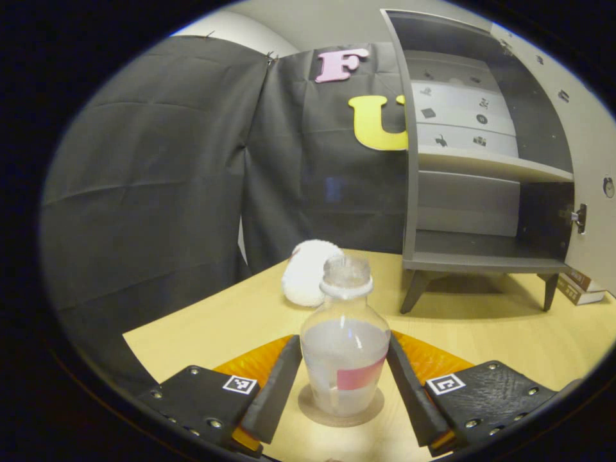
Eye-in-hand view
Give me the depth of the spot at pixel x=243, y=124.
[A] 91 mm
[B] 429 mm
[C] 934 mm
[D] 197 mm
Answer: [C] 934 mm
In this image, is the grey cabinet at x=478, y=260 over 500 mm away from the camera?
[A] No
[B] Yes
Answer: [A] No
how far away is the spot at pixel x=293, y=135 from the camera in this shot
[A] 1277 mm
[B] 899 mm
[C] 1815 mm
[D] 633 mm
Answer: [B] 899 mm
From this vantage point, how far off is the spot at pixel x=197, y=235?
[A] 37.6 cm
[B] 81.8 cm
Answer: [B] 81.8 cm
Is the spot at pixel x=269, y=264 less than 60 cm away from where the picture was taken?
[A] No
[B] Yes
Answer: [A] No
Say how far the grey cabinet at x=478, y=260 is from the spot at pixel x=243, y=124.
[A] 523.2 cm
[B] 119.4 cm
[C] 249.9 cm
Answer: [B] 119.4 cm
